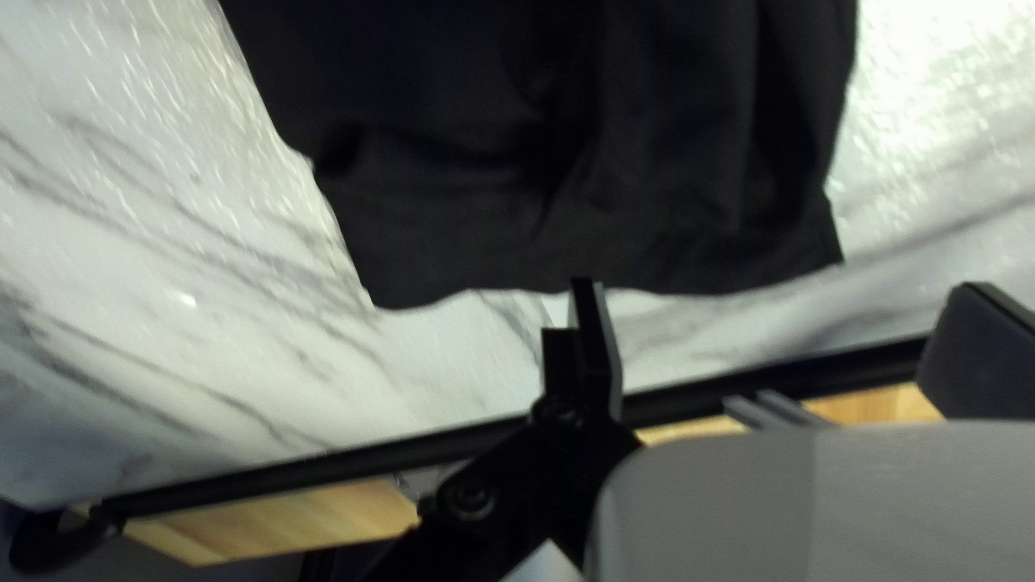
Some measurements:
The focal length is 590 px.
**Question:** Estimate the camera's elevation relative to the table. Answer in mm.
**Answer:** around 203 millimeters

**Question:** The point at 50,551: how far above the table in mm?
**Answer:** around 37 millimeters

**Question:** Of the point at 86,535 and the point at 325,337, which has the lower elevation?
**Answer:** the point at 325,337

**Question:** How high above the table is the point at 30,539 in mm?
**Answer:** around 22 millimeters

